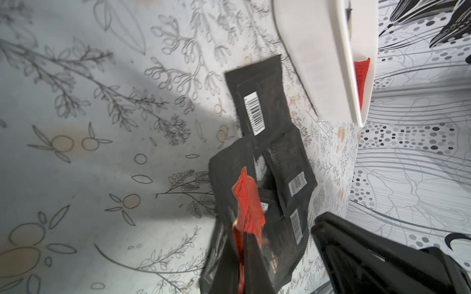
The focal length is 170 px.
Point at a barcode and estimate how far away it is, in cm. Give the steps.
Pixel: (251, 99)
Opposite edges: (249, 94), (260, 131)
Size in the image = √((260 - 249)² + (131 - 94)²) = 39 px
Actual size ≈ 3.5 cm
Depth = focal length · actual size / size in the image = 170 · 3.5 / 39 = 15.3 cm
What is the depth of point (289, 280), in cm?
21.3
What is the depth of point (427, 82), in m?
0.62
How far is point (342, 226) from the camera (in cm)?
12.6
